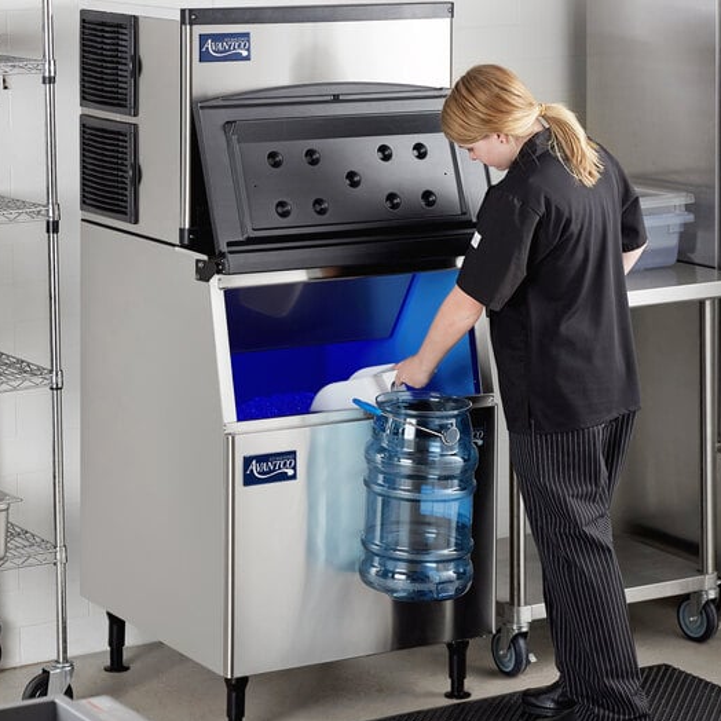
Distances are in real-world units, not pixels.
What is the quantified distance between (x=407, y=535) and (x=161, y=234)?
93 cm

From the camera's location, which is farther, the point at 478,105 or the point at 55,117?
the point at 55,117

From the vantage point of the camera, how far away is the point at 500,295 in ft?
18.5

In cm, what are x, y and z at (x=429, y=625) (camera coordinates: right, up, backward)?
(17, -66, -638)

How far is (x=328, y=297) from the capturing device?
21.0 feet

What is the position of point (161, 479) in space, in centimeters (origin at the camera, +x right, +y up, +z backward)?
(-49, -29, -631)

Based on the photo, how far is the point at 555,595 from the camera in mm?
6078

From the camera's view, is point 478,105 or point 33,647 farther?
point 33,647

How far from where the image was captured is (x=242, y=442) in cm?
585

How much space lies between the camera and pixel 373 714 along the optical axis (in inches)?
257

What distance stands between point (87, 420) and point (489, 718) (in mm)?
1326

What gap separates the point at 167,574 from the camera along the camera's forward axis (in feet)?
20.9

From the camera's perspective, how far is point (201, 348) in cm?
591

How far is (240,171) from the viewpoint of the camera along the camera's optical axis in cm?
583

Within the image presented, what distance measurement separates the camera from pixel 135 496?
21.3ft

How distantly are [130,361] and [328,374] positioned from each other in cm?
50

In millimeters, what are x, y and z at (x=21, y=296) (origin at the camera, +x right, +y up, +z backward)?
(-912, 172, -6871)

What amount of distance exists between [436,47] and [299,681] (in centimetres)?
175

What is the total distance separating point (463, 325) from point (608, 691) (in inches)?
37.4

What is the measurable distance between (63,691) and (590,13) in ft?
8.69
